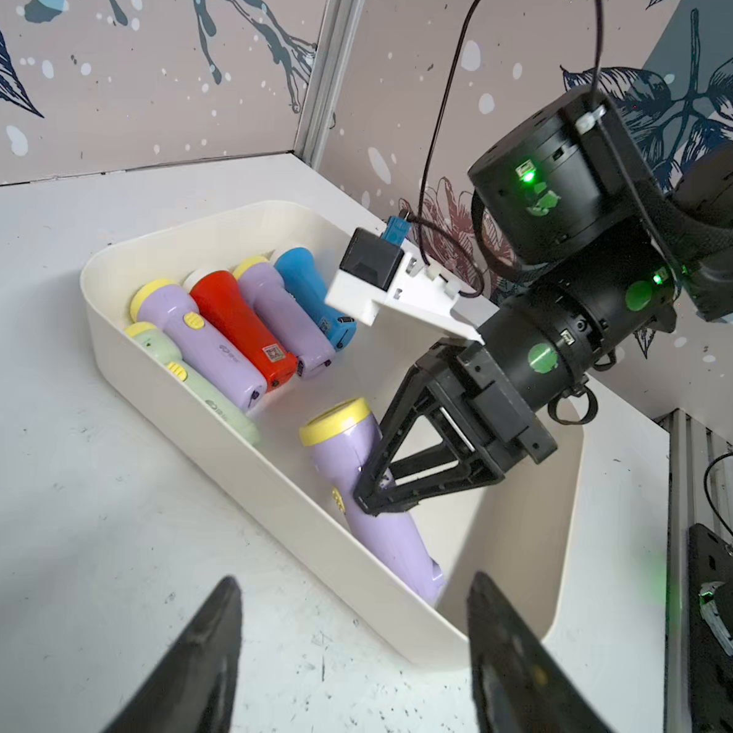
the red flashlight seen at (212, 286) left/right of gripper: left
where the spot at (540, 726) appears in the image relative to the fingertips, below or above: below
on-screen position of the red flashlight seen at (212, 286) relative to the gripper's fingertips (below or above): above
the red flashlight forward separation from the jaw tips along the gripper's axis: 28 cm
